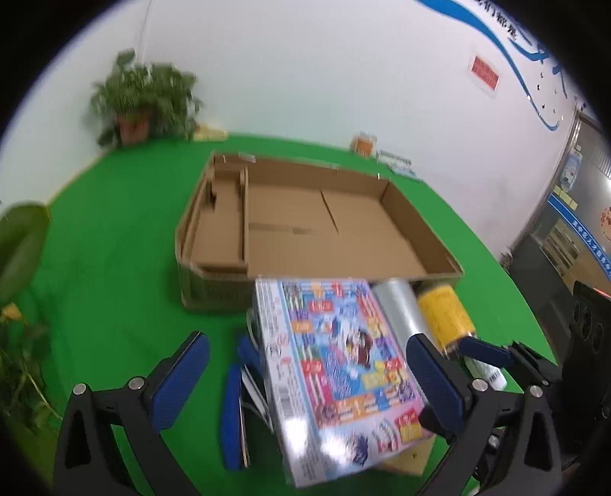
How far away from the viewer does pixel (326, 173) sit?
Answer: about 54.6 cm
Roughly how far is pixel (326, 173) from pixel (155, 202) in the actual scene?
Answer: about 40.7 cm
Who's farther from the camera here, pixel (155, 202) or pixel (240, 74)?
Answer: pixel (240, 74)
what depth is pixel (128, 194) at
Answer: about 42.3 cm
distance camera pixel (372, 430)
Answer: about 14.2 cm
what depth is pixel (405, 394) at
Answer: about 17.0 cm
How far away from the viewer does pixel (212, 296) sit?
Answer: about 26.1 cm
